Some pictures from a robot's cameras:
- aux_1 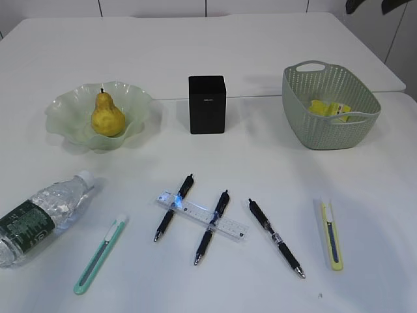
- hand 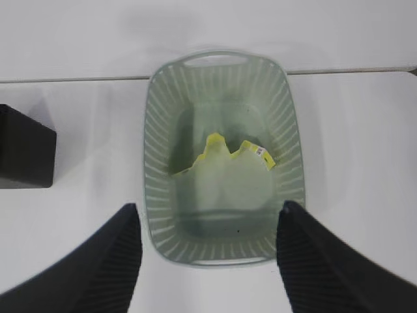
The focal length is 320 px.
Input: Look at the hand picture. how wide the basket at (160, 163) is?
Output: 6.1 inches
